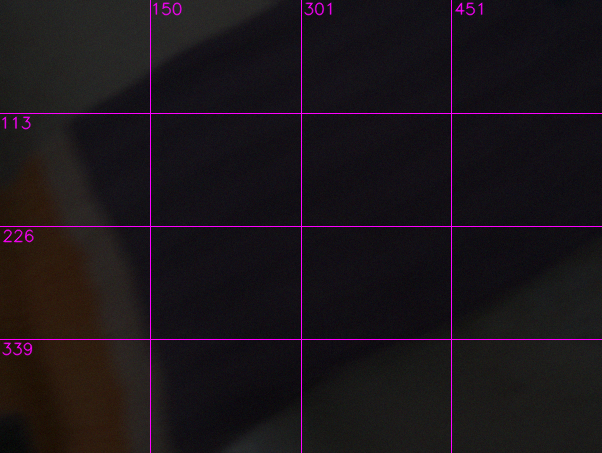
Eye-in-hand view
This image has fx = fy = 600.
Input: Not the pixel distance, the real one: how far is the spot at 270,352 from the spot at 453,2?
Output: 9.4 cm
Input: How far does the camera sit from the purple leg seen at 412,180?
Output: 13.9 cm
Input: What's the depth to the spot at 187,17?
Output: 16.5 cm
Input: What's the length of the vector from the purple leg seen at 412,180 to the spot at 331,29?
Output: 4.5 cm
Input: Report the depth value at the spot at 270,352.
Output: 14.0 cm
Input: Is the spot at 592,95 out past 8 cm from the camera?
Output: yes
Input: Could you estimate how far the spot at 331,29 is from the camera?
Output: 15.1 cm
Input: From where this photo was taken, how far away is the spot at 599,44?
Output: 13.1 cm
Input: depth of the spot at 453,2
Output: 14.3 cm
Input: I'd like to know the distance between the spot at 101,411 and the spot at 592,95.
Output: 13.5 cm
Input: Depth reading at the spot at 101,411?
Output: 14.4 cm
